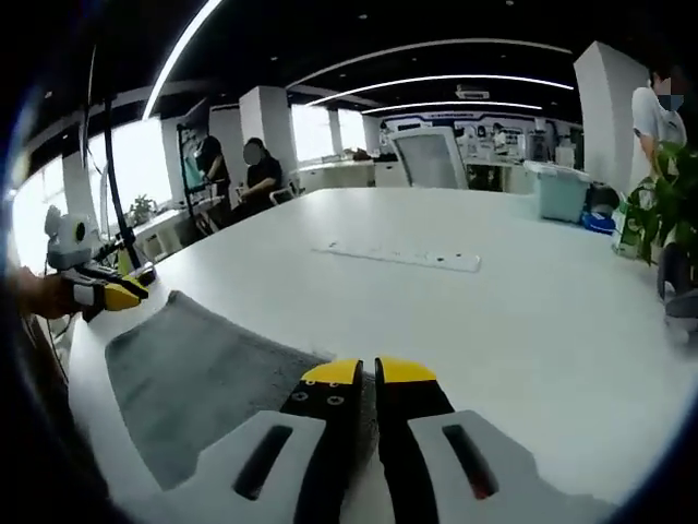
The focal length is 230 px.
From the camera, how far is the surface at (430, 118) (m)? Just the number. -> 5.380
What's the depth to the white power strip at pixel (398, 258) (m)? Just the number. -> 0.356
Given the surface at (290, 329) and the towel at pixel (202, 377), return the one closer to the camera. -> towel at pixel (202, 377)
